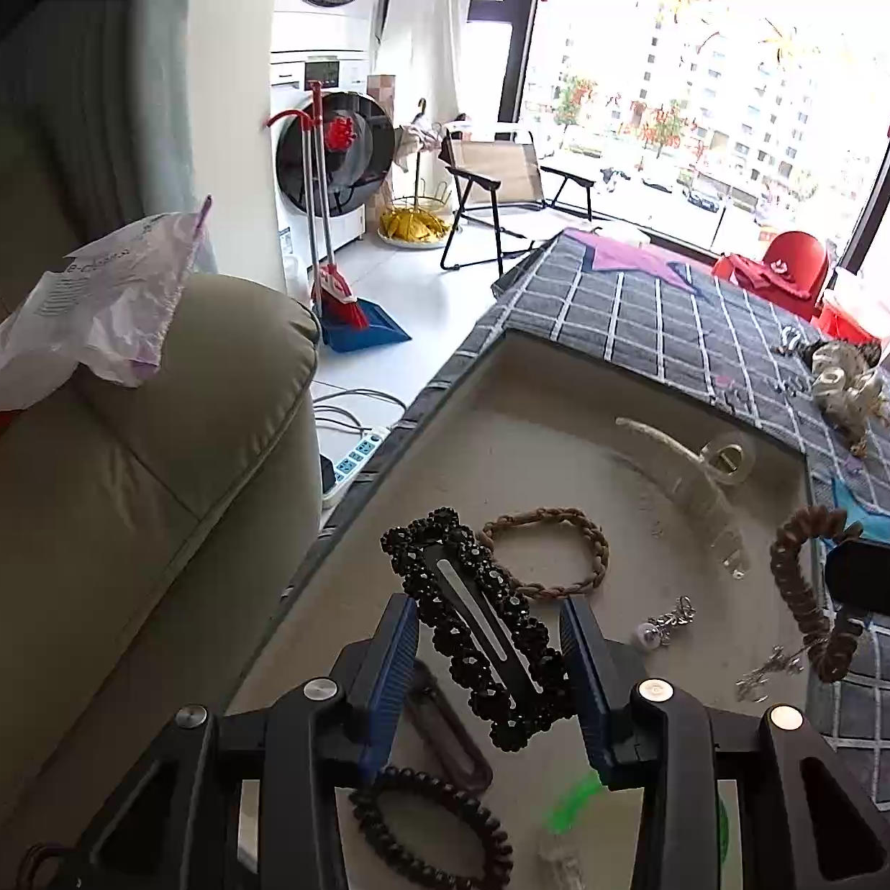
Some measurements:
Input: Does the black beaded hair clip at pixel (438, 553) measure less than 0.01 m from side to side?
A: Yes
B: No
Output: B
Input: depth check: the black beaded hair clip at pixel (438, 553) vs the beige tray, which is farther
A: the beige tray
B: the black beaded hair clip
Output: A
